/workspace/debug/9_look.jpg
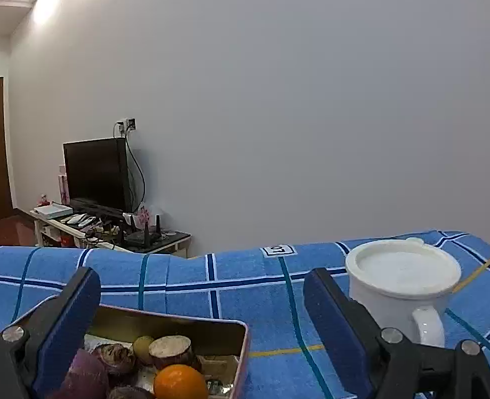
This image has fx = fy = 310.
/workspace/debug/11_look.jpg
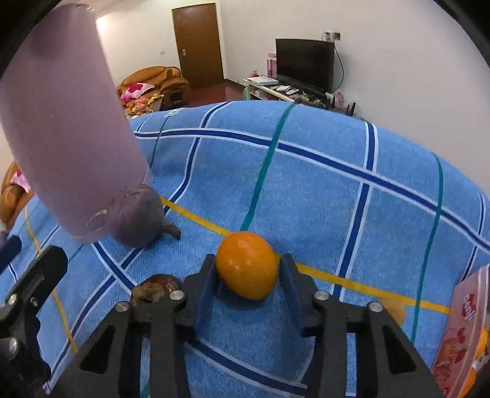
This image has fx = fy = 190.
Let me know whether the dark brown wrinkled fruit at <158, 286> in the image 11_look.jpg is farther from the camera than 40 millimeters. Yes.
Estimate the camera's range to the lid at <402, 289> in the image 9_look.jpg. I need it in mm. 184 millimeters.
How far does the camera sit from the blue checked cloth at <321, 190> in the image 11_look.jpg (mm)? 130 millimeters.
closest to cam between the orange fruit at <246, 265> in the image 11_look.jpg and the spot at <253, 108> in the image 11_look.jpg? The orange fruit at <246, 265> in the image 11_look.jpg.
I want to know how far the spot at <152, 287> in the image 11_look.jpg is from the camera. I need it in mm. 94 millimeters.
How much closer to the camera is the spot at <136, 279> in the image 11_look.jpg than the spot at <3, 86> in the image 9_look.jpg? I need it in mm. 3094 millimeters.
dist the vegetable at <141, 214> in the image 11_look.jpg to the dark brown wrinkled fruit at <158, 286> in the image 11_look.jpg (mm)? 52 millimeters.
